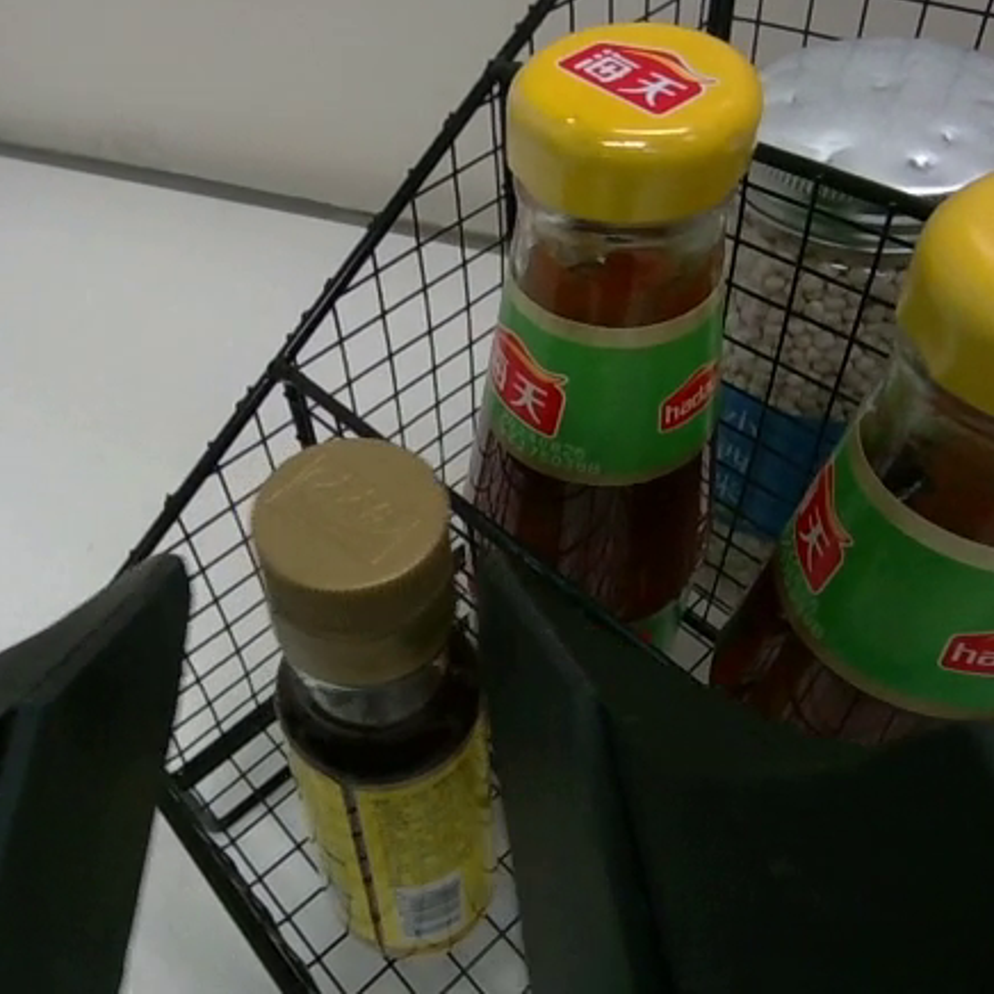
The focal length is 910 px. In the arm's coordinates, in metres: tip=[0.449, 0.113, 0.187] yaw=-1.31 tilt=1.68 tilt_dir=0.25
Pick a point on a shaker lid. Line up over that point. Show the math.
Shaker lid: pixel (347, 525)
Spot straight below the gripper: (333, 569)
Error right in the picture ≈ 0.007 m
Error up in the picture ≈ -0.015 m, ignoring height (the point only appears above the landing spot because of the viewpoint)
Picture right, in the arm's axes = (cos(yaw), sin(yaw)) = (cos(-1.31), sin(-1.31)) = (0.258, -0.966)
Picture up, in the arm's axes = (-sin(yaw), cos(yaw)) = (0.966, 0.258)
Move = error right * picture right + error up * picture up = 0.007 * (0.258, -0.966) + (-0.015) * (0.966, 0.258) = (-0.013, -0.011) m
Target = tip + move = (0.449, 0.113) + (-0.013, -0.011) = (0.436, 0.102) m
Length of the move = sqrt((-0.013)^2 + (-0.011)^2) = 0.017 m
Lined up before moving (within 0.02 m)? 0.017 < 0.02, so yes
